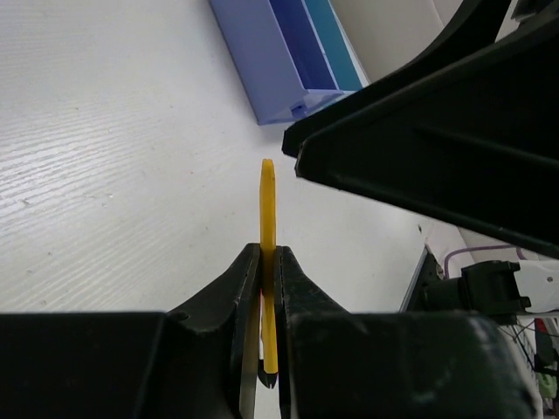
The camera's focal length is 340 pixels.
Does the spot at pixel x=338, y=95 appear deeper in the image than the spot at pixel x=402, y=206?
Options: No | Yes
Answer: Yes
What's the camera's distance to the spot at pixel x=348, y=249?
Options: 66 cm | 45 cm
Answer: 45 cm
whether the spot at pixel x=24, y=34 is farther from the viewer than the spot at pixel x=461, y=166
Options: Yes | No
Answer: Yes
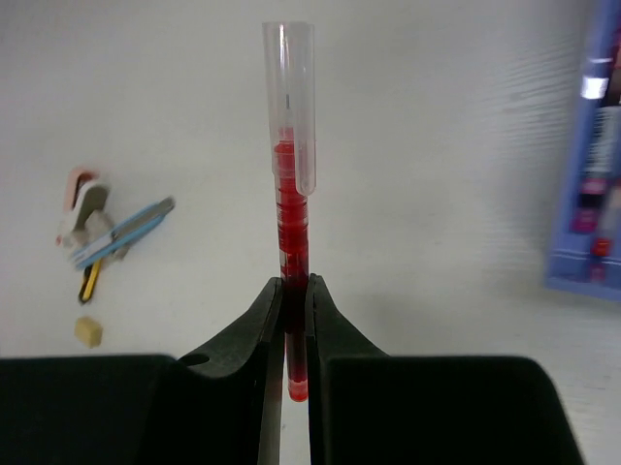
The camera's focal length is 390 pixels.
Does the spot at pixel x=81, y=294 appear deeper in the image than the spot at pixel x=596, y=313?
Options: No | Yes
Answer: Yes
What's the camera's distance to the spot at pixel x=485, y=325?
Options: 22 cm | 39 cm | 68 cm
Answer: 22 cm
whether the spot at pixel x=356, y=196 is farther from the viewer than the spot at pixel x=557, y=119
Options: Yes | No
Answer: Yes
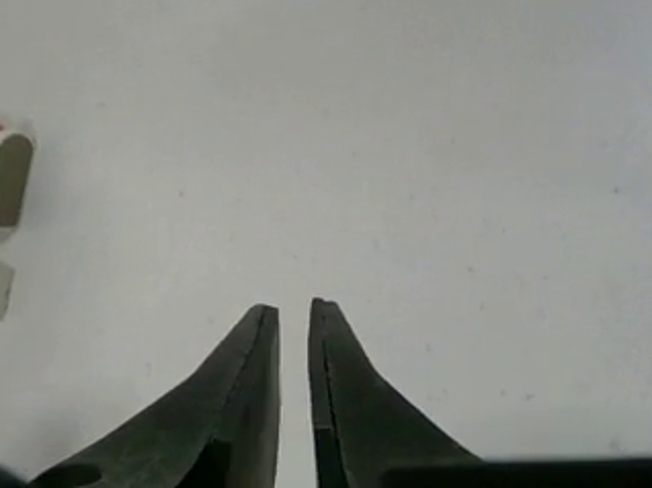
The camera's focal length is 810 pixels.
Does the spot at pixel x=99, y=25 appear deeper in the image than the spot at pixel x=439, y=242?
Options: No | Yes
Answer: Yes
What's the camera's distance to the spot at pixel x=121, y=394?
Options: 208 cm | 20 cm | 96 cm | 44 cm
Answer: 44 cm
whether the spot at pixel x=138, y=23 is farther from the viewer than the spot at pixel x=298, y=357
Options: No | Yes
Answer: Yes
